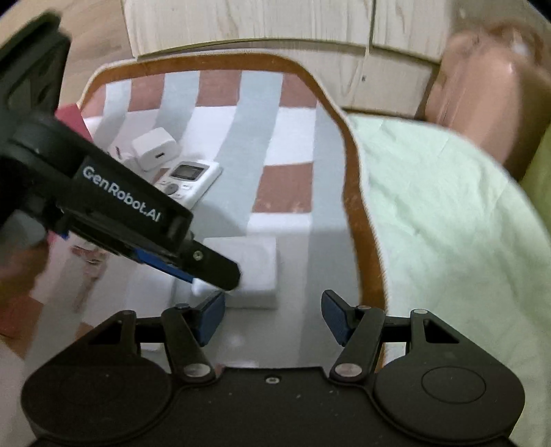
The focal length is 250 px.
distance from camera to the point at <359, 185> (meters): 0.231
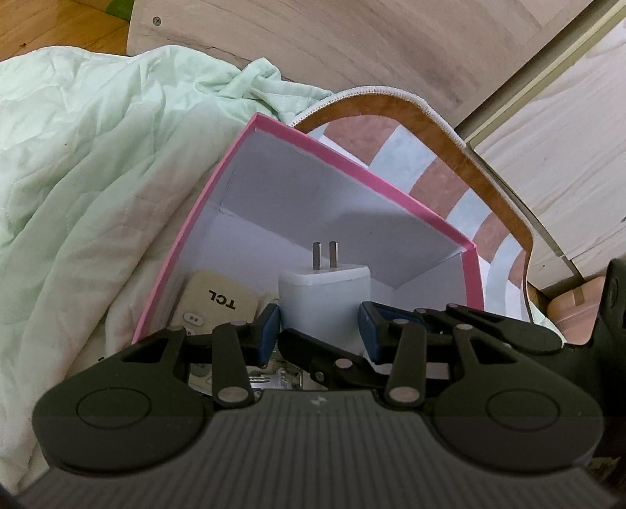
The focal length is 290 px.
distance from camera to the point at <457, 224> (meters): 0.384
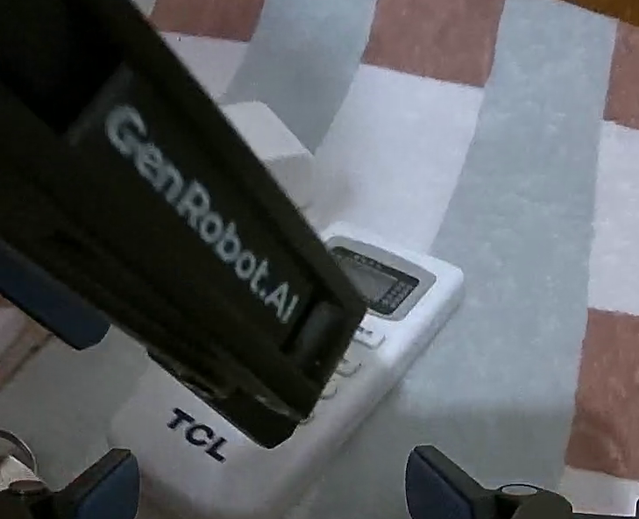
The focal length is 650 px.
distance from camera to the point at <453, 398> (meters): 0.198
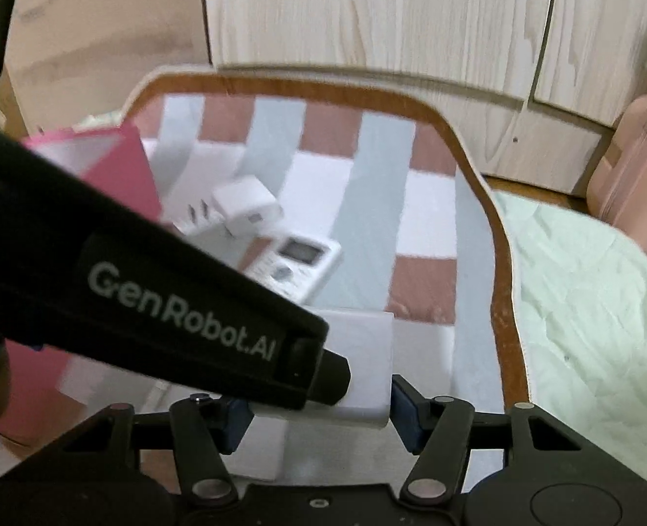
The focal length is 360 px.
distance from camera to the point at <180, 69> (meters): 0.415
